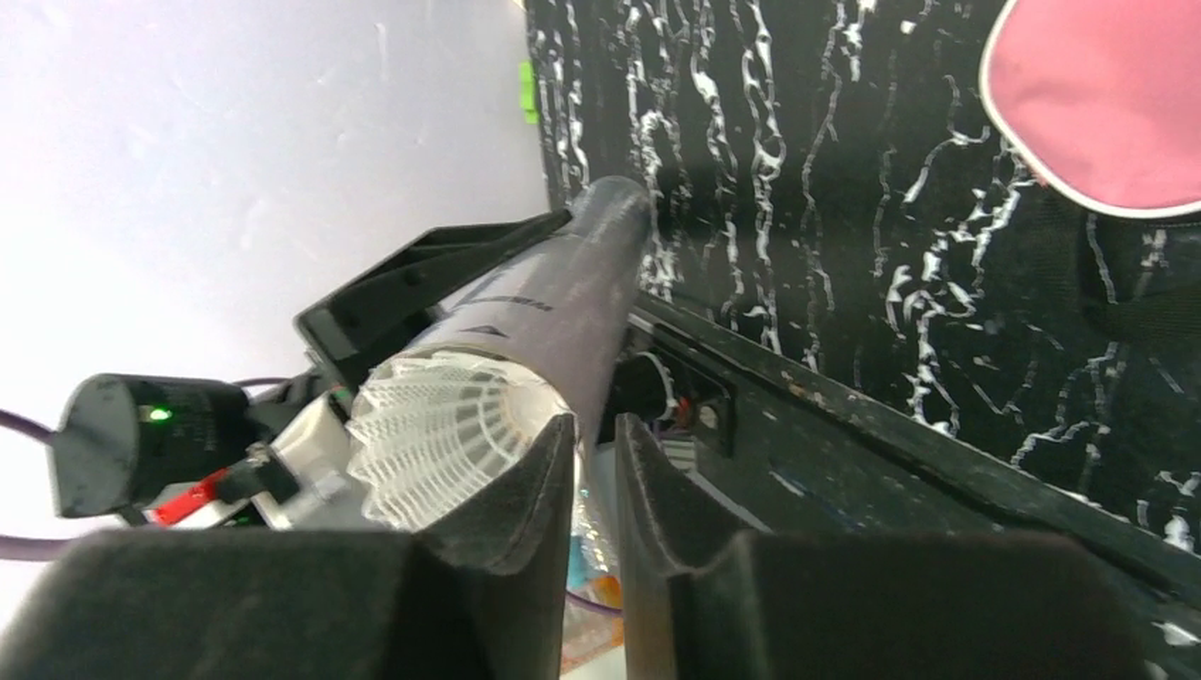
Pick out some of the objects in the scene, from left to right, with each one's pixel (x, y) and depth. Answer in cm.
- green object: [526, 71], 70.0 cm
- pink fabric pouch: [1101, 99], 20.3 cm

